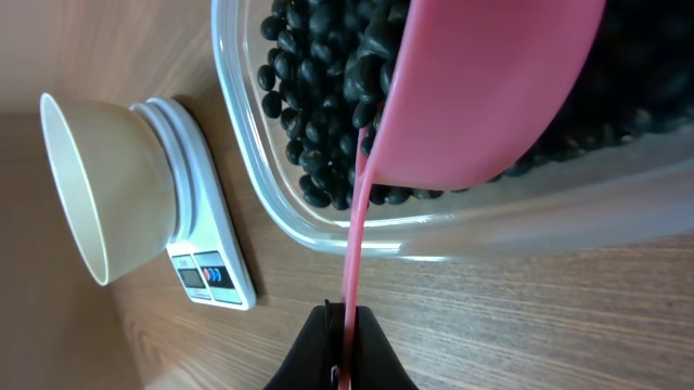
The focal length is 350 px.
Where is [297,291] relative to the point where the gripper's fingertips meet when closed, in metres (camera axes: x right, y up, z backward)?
(-0.036, -0.043, -0.186)

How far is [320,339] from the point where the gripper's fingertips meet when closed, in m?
0.024

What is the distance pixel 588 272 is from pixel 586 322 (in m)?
0.021

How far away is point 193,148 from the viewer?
1.004 ft

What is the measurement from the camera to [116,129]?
0.270 m

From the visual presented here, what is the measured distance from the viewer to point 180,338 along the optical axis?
1.859ft

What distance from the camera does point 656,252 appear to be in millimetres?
118

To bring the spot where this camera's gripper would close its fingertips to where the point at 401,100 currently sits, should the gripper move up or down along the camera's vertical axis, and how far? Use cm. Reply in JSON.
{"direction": "up", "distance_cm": 5.5}

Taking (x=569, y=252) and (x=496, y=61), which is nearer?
(x=496, y=61)

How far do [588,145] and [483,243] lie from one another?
37mm

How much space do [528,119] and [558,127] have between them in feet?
0.055

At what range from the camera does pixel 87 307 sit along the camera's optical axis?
2.969 feet

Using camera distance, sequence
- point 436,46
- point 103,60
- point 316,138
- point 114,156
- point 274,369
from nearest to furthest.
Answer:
point 436,46
point 316,138
point 114,156
point 274,369
point 103,60

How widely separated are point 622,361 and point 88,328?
1.122 meters

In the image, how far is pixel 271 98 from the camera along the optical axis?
0.141 metres

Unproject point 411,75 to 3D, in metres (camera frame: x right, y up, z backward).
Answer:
(0.014, 0.024, -0.071)

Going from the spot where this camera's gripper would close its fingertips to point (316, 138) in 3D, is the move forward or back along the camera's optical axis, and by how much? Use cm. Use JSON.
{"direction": "forward", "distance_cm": 3.6}

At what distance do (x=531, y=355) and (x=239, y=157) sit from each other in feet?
0.793

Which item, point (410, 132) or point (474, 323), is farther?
point (474, 323)

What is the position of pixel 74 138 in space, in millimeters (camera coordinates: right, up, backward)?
(-186, 39, -241)

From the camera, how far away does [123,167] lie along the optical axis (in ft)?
0.854

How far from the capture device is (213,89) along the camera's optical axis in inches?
11.63

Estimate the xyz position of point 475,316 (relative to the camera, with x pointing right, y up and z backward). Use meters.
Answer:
(0.065, -0.060, -0.172)

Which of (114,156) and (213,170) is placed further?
(213,170)

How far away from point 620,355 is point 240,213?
0.273 m

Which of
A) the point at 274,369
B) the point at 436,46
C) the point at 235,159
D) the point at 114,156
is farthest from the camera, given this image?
the point at 274,369

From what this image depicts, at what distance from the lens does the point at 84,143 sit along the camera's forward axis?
244 mm
